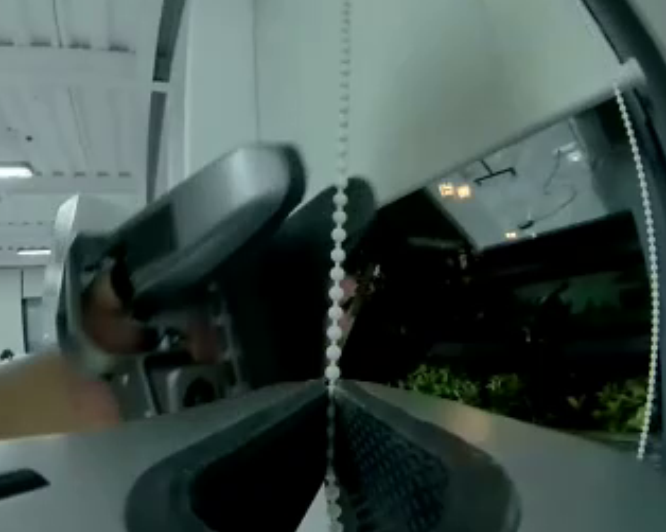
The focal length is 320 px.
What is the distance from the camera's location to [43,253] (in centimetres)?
425.6

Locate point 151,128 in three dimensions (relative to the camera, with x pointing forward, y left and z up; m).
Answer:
(2.078, 1.374, 1.008)

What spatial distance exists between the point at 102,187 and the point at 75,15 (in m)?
2.20

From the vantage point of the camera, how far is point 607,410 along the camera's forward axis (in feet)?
1.68

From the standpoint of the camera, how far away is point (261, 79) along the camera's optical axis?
81.8 cm

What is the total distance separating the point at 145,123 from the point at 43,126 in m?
0.97

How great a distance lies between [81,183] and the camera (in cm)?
282.7

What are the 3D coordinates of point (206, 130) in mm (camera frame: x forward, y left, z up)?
(750, 330, 346)

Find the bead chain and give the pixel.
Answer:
(338, 244)

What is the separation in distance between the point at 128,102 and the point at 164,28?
84.8 centimetres

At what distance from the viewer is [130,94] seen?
1.86 metres

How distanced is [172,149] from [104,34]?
2.695 feet

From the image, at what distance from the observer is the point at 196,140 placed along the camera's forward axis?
73.1 centimetres

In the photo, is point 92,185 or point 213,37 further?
point 92,185

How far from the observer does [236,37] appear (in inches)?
32.89

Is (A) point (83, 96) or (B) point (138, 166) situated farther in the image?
(B) point (138, 166)

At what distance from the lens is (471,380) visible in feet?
2.97
